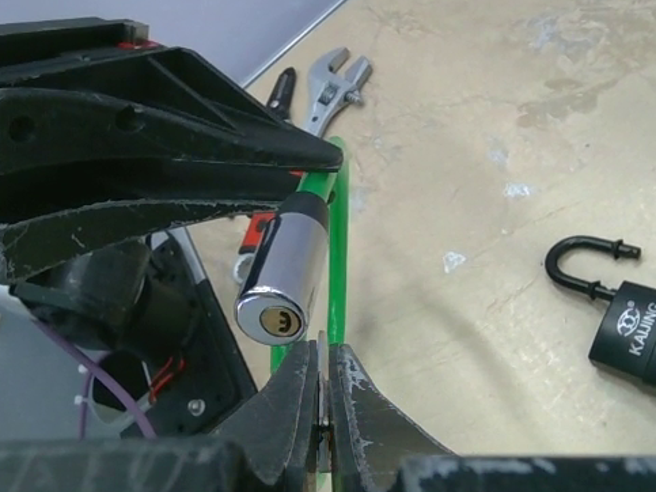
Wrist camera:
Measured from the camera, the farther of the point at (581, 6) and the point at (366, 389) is the point at (581, 6).
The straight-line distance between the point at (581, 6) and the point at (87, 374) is 54 cm.
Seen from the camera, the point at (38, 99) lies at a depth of 16 cm.
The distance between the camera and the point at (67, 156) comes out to 17 cm.
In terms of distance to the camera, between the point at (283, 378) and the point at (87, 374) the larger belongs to the point at (87, 374).
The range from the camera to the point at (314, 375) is 11 cm.
